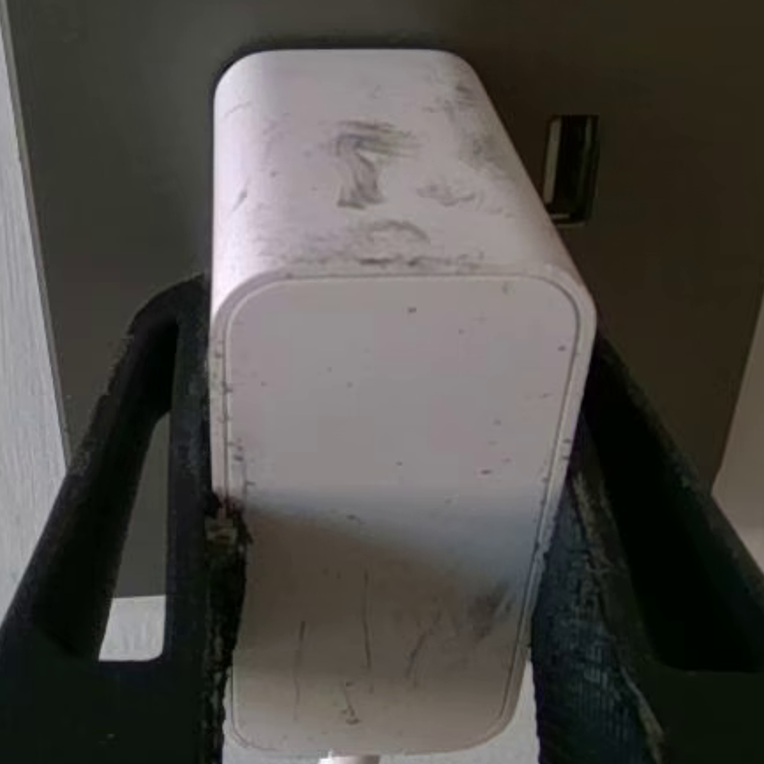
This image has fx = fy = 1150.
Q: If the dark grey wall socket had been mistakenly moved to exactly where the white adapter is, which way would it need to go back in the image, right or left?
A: right
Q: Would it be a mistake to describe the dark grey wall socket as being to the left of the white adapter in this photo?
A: yes
